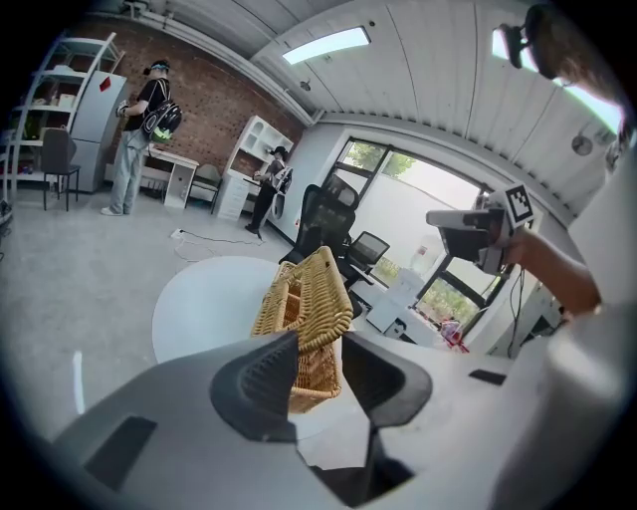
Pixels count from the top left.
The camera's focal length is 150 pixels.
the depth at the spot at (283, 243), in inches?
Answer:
111.7 inches.
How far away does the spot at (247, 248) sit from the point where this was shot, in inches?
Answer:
76.4 inches.
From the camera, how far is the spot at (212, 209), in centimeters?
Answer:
228.0 centimeters.
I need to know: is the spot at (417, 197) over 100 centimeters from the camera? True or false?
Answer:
True.
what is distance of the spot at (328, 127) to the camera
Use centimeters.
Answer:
265.2 centimeters.
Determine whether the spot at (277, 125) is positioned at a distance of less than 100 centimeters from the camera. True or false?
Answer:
False.
